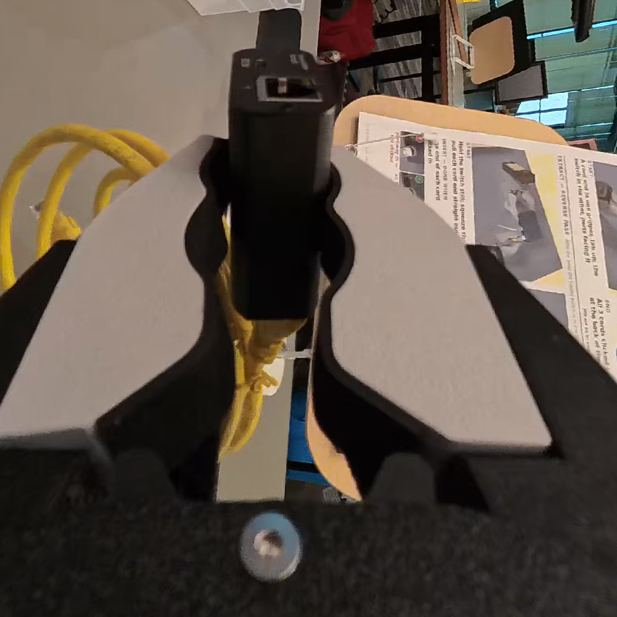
Q1. What's the straight distance from the surface at (290,367) over to the surface at (225,28) in mm? Just the number.
A1. 397

Q2. Work out how far the surface at (40,123) is from the camera's viewpoint. [mm] Just the number.
A2. 287

Q3. Please tell me the depth of the surface at (103,366) as seen from the camera. [mm] Just the number.
A3. 72

Q4. So how far is the surface at (40,123) from the surface at (103,366) in mm? Just the number.
A4. 283

Q5. The surface at (16,110) or the surface at (432,292), which one's closer?
A5. surface at (432,292)

Q6. Which one is deeper in the image, the surface at (184,480) or the surface at (225,28)?
A6. surface at (225,28)

Q7. I'd like the distance from the camera to the surface at (290,367). [mm] Just the number.
A7. 649

